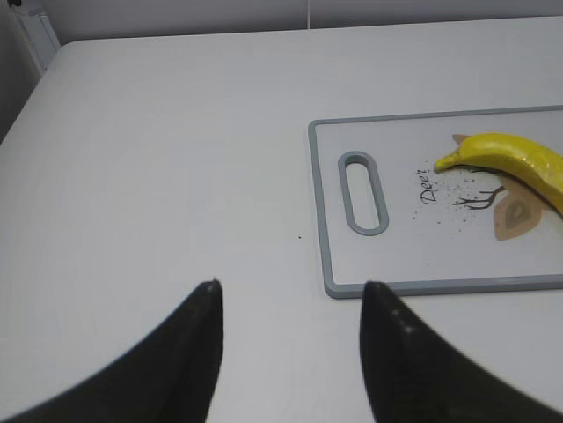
When the banana is moved to the cutting board at (x=464, y=229), is the motion up or down in the image?

down

Say right or left: which way should the banana move to be centred horizontally in this photo?

left

From the camera's view, is the gripper positioned to the right of the cutting board at (x=464, y=229)? Reply YES or NO.

NO

